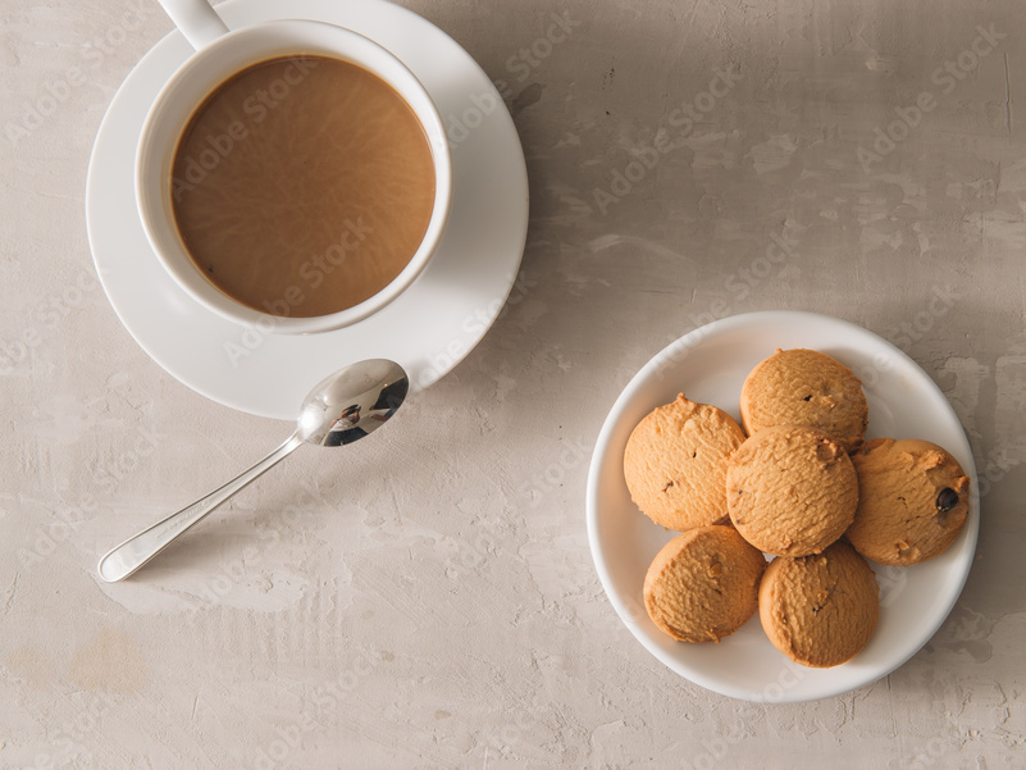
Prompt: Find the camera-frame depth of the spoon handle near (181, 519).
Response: It's 38.6 centimeters away.

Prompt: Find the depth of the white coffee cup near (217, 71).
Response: It's 31.9 centimeters away.

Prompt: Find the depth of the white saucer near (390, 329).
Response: It's 34.7 centimeters away.

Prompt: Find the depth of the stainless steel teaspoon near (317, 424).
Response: It's 35.4 centimeters away.

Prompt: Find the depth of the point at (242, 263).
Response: It's 33.2 centimeters away.

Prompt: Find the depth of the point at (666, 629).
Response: It's 34.7 centimeters away.

